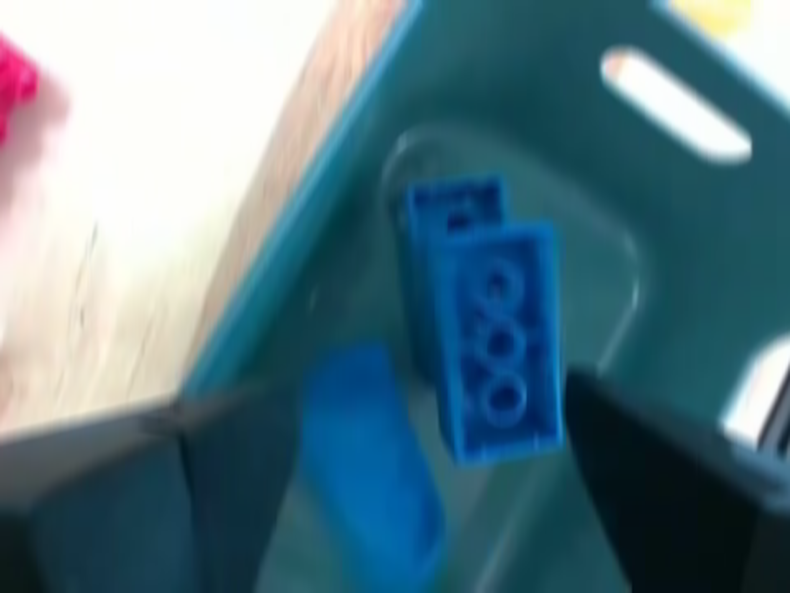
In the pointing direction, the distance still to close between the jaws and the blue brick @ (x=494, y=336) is 4.0 centimetres.
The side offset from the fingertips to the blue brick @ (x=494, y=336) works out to 2.0 centimetres to the right.
